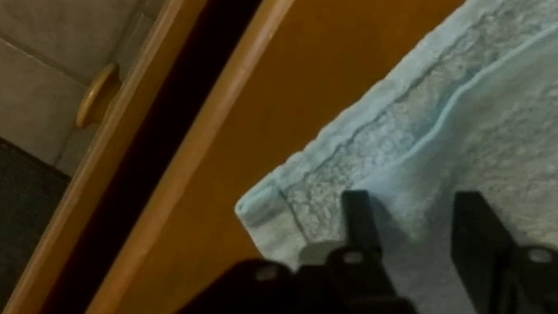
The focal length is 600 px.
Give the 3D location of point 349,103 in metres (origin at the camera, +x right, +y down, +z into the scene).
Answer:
(0.021, -0.016, 0.178)

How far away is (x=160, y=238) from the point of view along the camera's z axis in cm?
19.1

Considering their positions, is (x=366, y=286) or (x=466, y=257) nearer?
(x=366, y=286)

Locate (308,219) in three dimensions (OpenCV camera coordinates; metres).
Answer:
(0.009, 0.019, 0.184)

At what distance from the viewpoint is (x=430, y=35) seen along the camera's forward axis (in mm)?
169

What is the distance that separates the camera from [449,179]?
17.9 centimetres

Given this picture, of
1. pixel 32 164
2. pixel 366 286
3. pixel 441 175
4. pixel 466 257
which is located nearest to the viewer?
pixel 366 286

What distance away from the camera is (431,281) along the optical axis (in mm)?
188

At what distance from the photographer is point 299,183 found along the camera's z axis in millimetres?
181

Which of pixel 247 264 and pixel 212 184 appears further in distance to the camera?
pixel 212 184

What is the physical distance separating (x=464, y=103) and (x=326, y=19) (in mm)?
46

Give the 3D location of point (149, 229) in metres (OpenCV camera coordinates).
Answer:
(-0.040, 0.023, 0.192)

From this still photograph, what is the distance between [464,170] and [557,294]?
0.075 metres

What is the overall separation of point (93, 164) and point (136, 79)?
4.8 centimetres

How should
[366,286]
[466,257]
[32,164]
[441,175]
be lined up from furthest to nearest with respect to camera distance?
[32,164] → [441,175] → [466,257] → [366,286]

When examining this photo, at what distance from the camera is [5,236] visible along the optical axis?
118.4 cm

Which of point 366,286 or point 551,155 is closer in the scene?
point 366,286

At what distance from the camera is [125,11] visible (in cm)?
104.3

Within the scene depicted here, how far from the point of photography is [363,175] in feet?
0.585

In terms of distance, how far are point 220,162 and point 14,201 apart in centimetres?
109.2

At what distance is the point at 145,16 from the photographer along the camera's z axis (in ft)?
3.437

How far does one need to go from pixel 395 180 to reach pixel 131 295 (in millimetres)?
92

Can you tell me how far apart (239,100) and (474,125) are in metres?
0.069
